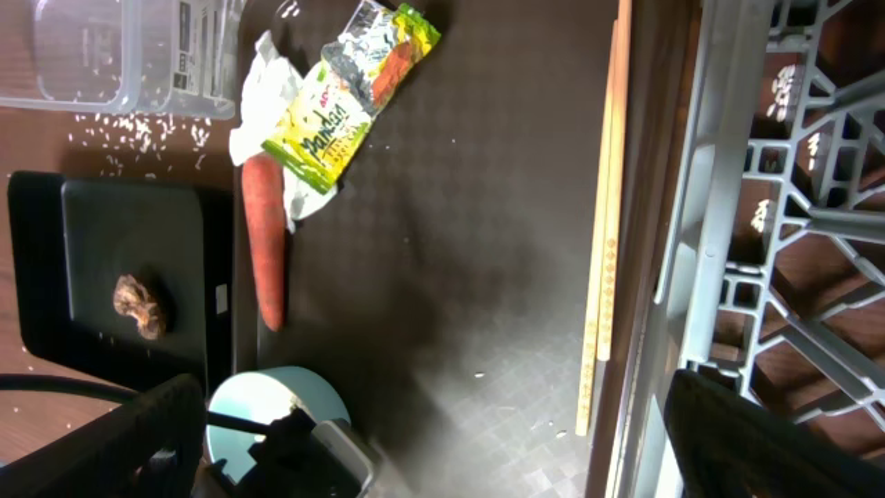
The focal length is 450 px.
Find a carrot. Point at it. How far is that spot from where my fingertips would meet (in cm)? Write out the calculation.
Where the fingertips would meet: at (437, 411), depth ≈ 9.5 cm
Carrot: at (263, 172), depth ≈ 32.2 cm
Forward = object depth − fingertip depth = 32.2 − 9.5 = 22.7 cm
Right of the fingertips ≈ -12.6 cm
Down from the fingertips ≈ -8.8 cm
Distance = √(forward² + right² + down²) = √(22.7² + (-12.6)² + (-8.8)²) = 27.4 cm
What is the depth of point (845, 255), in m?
0.208
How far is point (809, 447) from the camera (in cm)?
6.4
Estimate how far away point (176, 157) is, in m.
0.395
